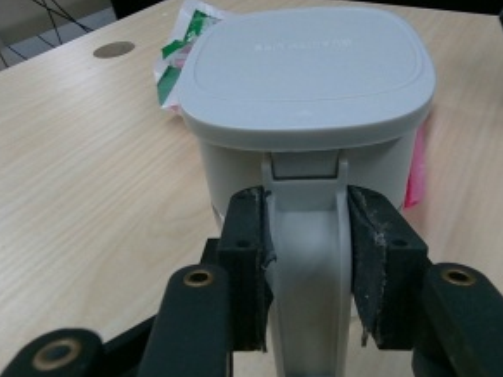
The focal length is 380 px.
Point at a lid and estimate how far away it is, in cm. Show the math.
Position in the image: (308, 78)
Opposite edges: (180, 78), (434, 78)
Span in the image = 434 − 180 = 254 px
Real span ≈ 6.5 cm
Distance from the camera = focal length × real span / span in the image = 380 × 6.5 / 254 = 9.7 cm
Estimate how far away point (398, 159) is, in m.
0.101
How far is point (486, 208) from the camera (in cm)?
22.1
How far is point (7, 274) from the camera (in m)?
0.205
